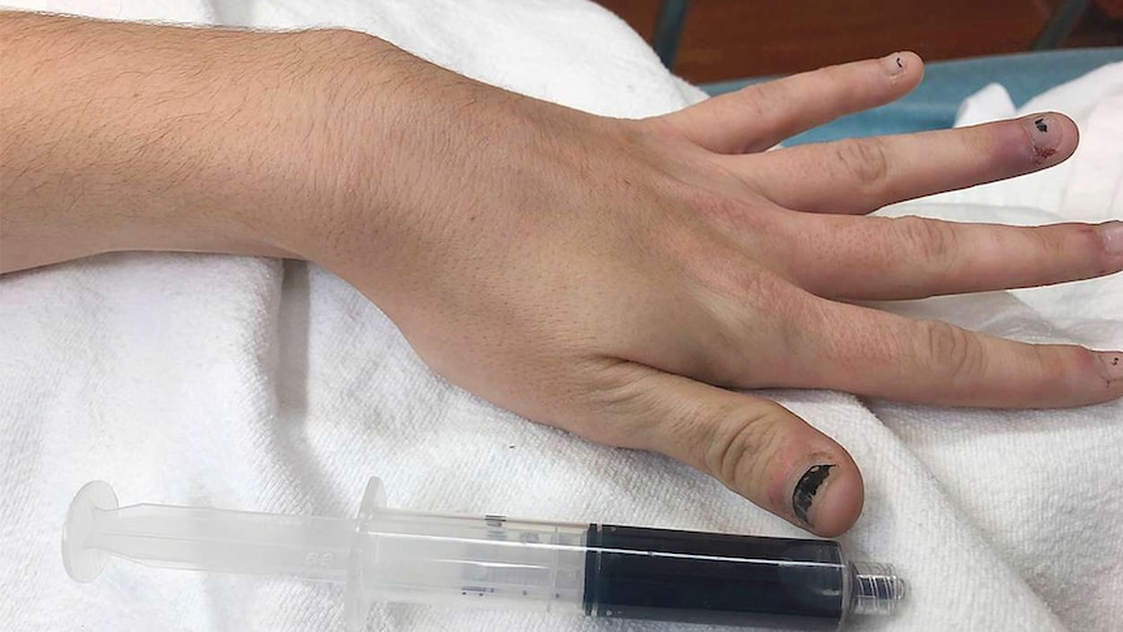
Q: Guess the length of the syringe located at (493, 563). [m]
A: 0.183 m
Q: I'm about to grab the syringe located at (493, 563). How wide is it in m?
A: 0.019 m
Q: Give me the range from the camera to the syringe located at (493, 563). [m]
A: 0.313 m
